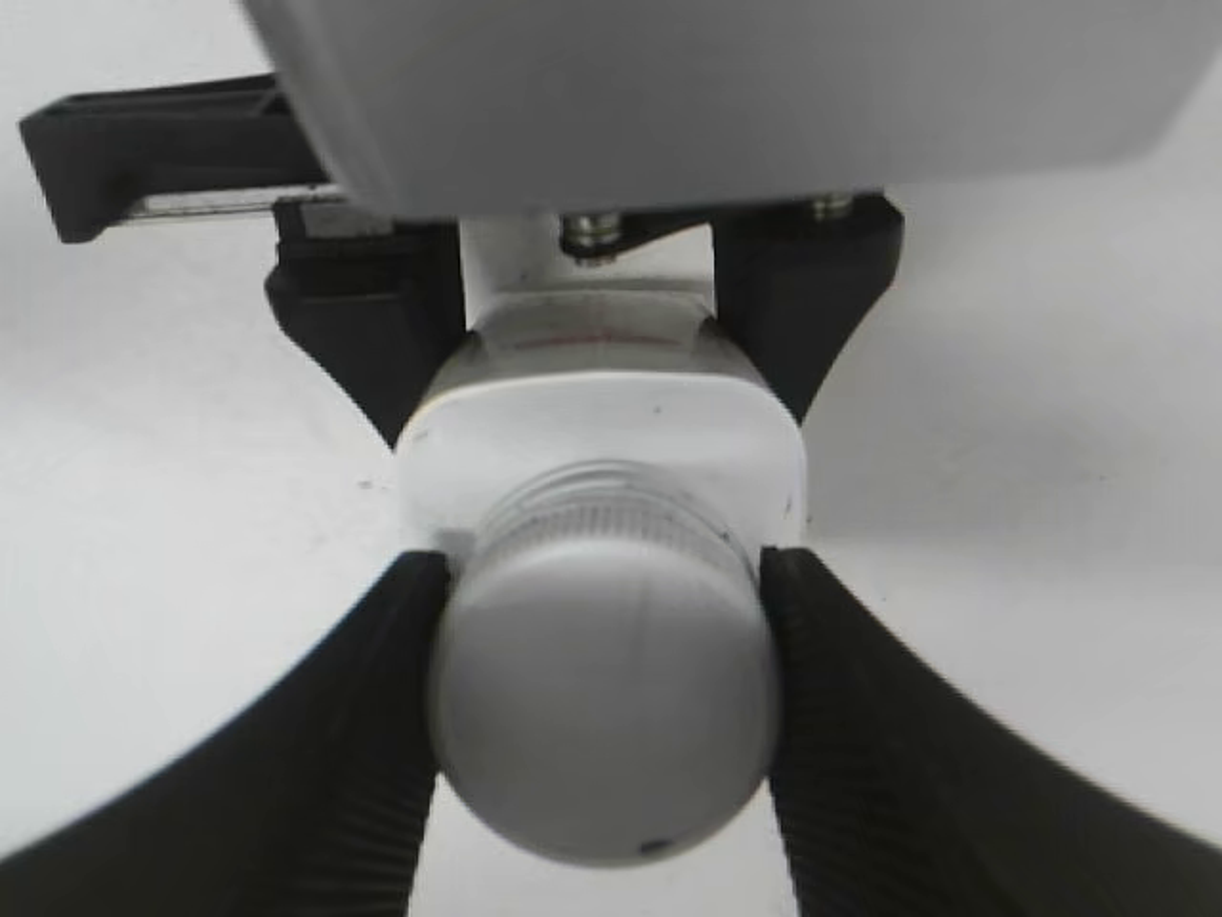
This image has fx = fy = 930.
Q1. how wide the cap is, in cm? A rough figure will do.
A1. about 4 cm

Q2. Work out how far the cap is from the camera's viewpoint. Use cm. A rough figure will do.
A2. about 9 cm

